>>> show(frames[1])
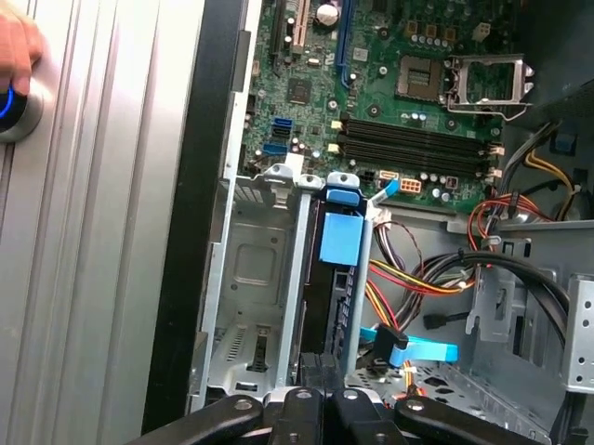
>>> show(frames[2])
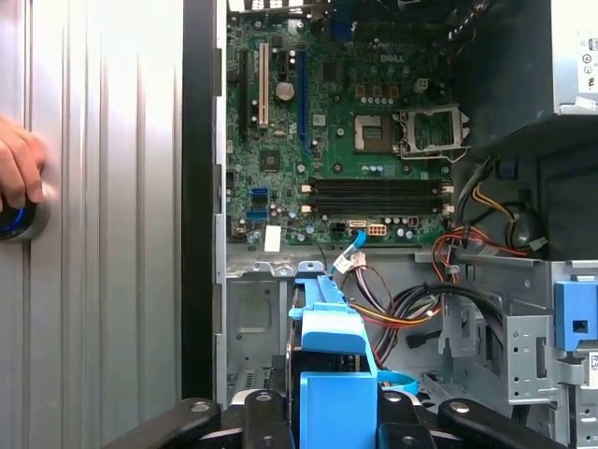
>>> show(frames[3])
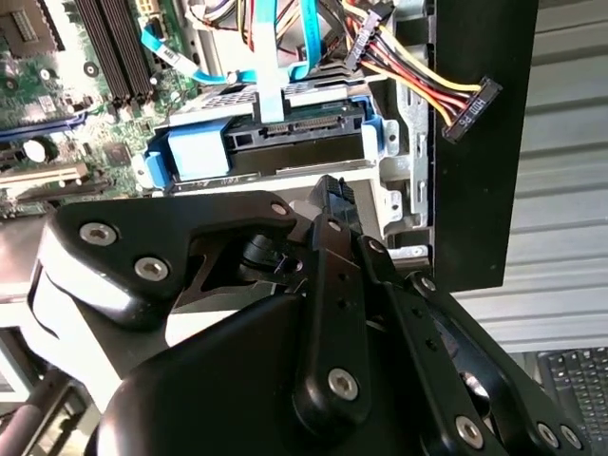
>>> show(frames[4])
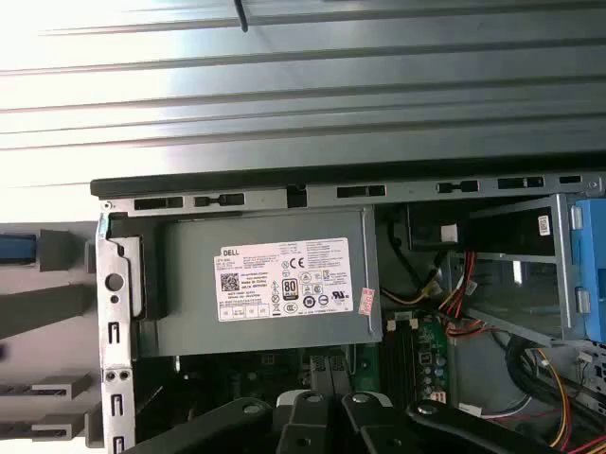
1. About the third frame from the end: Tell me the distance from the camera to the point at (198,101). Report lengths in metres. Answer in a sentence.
Its depth is about 0.230m.
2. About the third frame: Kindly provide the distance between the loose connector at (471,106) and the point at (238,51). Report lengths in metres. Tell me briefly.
Somewhere around 0.222m.
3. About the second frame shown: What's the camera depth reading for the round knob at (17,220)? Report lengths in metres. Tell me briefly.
About 0.362m from the camera.
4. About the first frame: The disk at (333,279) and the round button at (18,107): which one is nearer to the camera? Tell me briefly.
The disk, I think.
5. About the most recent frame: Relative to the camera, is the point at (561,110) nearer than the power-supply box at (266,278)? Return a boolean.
false
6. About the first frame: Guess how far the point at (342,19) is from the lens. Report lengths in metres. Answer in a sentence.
The point at (342,19) sits about 0.341m away.
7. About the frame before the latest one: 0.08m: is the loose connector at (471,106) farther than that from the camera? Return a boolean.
true
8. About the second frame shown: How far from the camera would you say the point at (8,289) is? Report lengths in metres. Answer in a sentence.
The camera is 0.387m from the point at (8,289).
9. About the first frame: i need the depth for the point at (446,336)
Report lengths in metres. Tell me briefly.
0.352m from the camera.
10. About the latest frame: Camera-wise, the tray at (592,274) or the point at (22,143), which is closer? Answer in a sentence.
That would be the tray at (592,274).
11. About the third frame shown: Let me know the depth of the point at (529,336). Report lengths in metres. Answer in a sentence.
I'd say 0.444m.
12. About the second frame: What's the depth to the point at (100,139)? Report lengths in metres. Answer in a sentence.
It's about 0.397m away.
